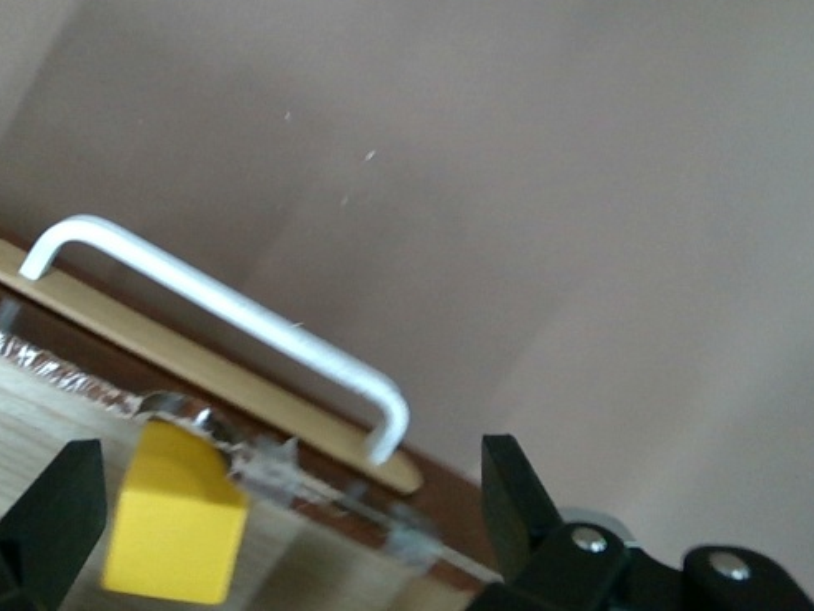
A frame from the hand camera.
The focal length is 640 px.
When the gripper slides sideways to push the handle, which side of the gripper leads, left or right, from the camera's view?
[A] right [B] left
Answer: B
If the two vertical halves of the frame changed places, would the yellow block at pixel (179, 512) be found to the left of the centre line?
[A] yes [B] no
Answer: B
